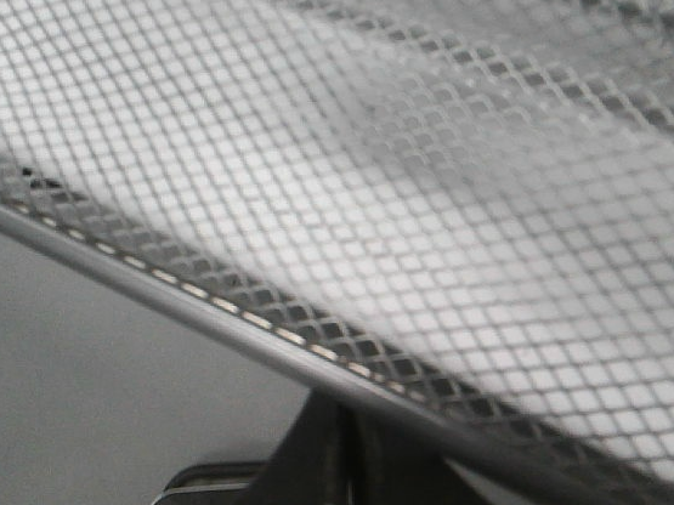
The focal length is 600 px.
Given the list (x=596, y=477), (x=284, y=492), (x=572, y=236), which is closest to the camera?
(x=284, y=492)

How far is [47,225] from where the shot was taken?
9.09 inches

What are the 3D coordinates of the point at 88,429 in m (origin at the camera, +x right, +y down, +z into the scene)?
(-0.421, 0.299, 1.027)

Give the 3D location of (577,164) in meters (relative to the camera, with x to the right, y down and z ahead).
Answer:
(0.084, -0.031, 0.209)

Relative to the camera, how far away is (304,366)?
0.571 ft

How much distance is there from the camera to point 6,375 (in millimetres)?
1068

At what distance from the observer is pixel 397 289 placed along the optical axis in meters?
0.211

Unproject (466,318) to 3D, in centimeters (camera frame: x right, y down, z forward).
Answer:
(4.5, 2.3, 20.6)

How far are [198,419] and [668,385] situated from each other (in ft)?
2.954

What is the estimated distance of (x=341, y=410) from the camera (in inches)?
3.68

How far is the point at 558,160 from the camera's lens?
8.25 inches

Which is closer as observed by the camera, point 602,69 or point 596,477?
point 596,477

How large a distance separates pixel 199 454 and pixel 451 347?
872 millimetres

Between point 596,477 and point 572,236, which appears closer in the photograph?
point 596,477

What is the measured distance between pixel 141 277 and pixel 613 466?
0.165m

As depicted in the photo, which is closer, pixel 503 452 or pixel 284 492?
pixel 284 492

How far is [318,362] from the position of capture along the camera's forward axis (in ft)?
0.579

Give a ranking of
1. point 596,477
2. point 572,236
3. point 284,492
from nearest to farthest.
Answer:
point 284,492, point 596,477, point 572,236

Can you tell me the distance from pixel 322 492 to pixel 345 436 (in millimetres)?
17

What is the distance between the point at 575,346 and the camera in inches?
7.82

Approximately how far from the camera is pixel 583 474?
0.181 metres

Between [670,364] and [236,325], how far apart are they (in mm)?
140
